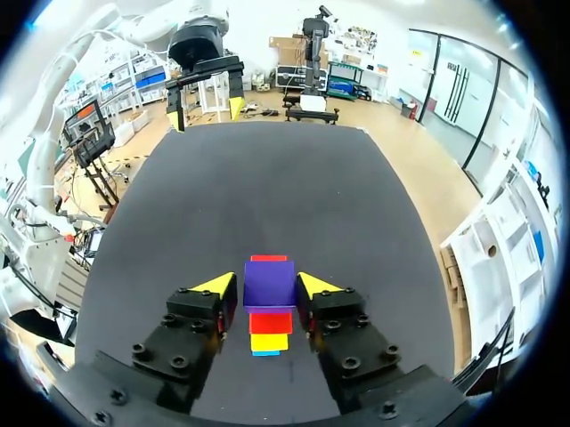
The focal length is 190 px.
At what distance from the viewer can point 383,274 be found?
0.243 metres

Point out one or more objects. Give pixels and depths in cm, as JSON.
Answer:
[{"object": "purple cube", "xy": [270, 282], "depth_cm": 9.8}]

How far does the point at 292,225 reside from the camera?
0.307 m

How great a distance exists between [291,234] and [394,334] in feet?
0.752

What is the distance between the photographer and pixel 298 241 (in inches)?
11.33

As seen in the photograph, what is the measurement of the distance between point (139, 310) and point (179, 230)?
0.158 m

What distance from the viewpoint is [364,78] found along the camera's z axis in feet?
10.283

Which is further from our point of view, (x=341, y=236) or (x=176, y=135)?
(x=176, y=135)

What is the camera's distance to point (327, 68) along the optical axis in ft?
8.769

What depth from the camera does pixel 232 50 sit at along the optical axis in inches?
106.07

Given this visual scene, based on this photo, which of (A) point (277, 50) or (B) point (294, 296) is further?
(A) point (277, 50)

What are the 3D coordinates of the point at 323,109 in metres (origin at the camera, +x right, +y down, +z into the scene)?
(0.615, -1.199, 2.025)

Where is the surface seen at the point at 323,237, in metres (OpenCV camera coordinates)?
(0.080, 0.047, 0.292)

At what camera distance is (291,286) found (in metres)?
0.098

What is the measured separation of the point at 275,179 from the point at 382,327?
1.081ft

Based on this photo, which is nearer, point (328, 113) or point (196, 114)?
point (328, 113)

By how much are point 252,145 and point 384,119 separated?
3.220 metres

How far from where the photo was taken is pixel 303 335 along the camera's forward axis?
7.69 inches
